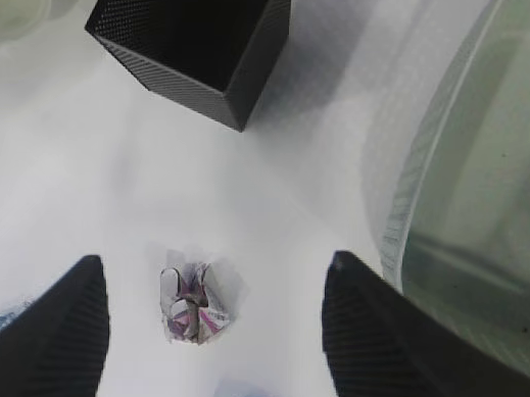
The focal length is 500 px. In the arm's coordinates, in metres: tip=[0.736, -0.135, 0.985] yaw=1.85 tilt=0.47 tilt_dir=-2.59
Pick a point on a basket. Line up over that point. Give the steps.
Basket: pixel (471, 242)
Spot straight below the gripper: (247, 211)
Offset right in the picture ≈ 0.130 m
Offset up in the picture ≈ -0.017 m
Picture right, in the arm's axes = (cos(yaw), sin(yaw)) = (cos(1.85), sin(1.85)) = (-0.276, 0.961)
Picture up, in the arm's axes = (-sin(yaw), cos(yaw)) = (-0.961, -0.276)
Move = offset right · picture right + offset up · picture up = 0.130 · (-0.276, 0.961) + (-0.017) · (-0.961, -0.276) = (-0.020, 0.130) m
Target = tip + move = (0.736, -0.135) + (-0.020, 0.130) = (0.716, -0.005) m
Length of the move = √((-0.020)² + 0.130²) = 0.132 m
Lined up before the move (within 0.02 m)? 0.132 ≥ 0.02, so no
